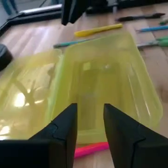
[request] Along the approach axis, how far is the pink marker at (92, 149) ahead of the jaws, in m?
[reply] about 0.059 m
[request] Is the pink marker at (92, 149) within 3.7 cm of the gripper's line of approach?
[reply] no
